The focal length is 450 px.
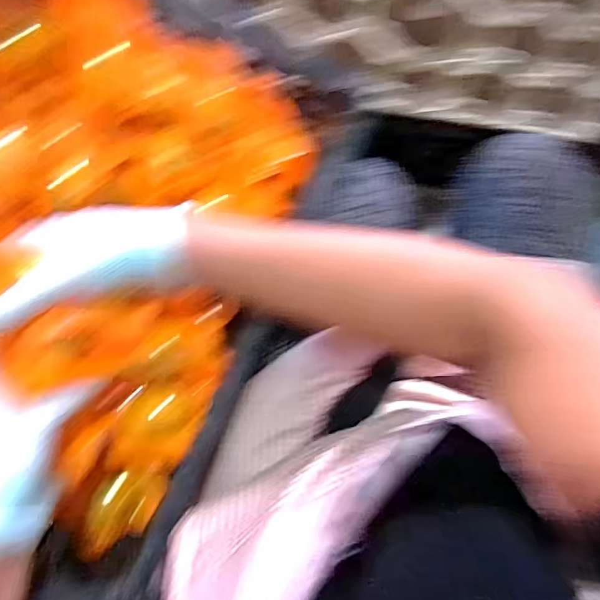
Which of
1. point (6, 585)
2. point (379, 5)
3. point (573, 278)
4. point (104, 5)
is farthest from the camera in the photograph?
point (379, 5)

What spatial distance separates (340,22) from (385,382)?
400mm

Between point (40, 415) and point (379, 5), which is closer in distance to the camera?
point (40, 415)

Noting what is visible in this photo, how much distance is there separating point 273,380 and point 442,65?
1.389ft

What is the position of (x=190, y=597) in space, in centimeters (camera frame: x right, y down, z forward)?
(-5.4, 14.5, 23.2)

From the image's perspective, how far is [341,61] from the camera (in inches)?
19.96

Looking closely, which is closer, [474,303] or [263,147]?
[474,303]

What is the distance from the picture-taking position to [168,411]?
0.36 m

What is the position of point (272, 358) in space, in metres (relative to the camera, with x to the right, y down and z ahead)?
(-0.022, 0.044, 0.351)

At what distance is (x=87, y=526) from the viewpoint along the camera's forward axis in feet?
1.28

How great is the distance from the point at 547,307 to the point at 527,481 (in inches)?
3.16

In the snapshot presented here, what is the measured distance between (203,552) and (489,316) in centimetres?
20.0

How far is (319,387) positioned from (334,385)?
1.3 centimetres

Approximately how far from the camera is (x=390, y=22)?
0.50 m

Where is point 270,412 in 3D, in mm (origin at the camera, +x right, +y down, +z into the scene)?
(-23, 86, 354)

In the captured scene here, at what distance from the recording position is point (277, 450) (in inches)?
13.87

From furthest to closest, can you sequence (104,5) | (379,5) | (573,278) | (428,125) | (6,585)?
(428,125), (379,5), (104,5), (6,585), (573,278)

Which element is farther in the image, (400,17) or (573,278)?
(400,17)

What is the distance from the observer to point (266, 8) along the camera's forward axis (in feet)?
1.58

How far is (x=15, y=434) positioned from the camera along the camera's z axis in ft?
0.99

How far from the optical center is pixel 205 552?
257 millimetres

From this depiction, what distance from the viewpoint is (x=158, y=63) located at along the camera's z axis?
386 millimetres

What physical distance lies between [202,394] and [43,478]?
12.2 cm
